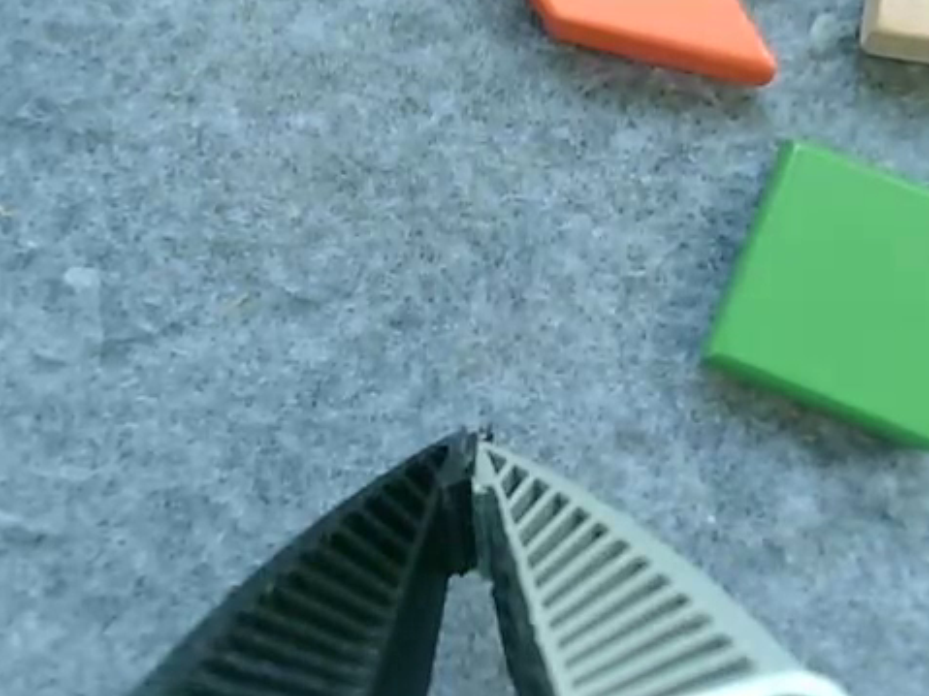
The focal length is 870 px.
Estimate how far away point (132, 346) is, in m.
0.14
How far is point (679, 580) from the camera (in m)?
0.09
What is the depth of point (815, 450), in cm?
13.2
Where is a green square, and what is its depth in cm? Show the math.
Location: (860, 299)
Endpoints: (820, 405), (906, 183)
Size in the image = sqrt((906 - 820)^2 + (405 - 183)^2) = 238 px
True size ≈ 3.4 cm
Distance = focal length * true size / size in the image = 870 * 3.4 / 238 = 12.4 cm
